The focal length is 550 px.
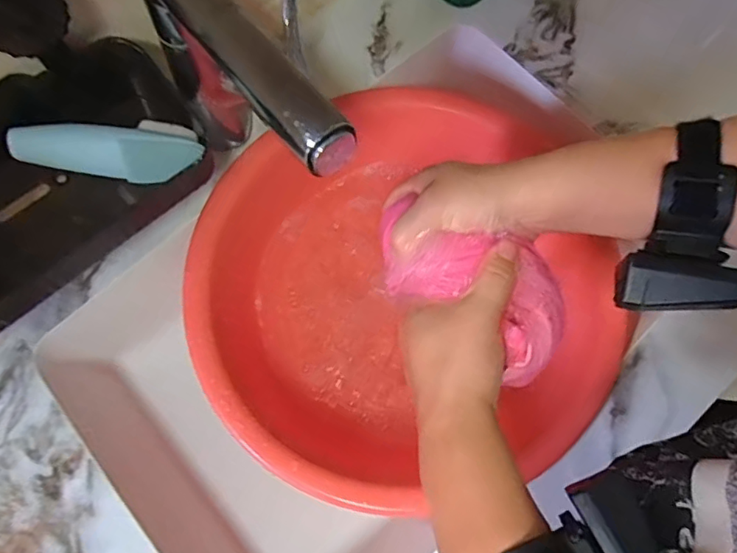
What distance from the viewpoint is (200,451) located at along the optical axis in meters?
0.517

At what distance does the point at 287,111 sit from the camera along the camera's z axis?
0.870 feet

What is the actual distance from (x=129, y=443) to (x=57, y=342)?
11.4 cm

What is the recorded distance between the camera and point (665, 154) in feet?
1.000

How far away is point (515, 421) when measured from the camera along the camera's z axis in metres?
0.446

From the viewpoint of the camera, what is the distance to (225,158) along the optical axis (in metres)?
0.487

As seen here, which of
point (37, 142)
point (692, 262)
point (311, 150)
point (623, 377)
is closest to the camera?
point (311, 150)

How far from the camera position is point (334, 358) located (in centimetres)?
52.2

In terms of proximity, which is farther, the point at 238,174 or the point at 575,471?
the point at 238,174

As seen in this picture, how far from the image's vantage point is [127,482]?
1.408 feet

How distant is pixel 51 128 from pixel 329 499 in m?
0.336

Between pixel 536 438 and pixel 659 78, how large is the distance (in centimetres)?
44.2

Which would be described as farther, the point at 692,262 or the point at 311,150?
the point at 692,262

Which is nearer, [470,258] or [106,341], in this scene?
[470,258]

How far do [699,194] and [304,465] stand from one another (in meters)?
0.315

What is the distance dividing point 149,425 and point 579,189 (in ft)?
1.405

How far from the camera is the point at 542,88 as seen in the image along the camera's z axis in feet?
1.726

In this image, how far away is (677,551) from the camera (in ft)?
0.899

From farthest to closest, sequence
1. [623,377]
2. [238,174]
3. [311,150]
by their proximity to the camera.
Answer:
1. [238,174]
2. [623,377]
3. [311,150]

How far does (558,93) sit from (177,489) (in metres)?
0.503

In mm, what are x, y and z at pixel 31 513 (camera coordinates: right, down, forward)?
(-247, 174, 400)

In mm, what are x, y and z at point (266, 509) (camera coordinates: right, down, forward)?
(-94, 215, 505)

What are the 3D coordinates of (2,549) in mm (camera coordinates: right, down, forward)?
(-263, 196, 392)
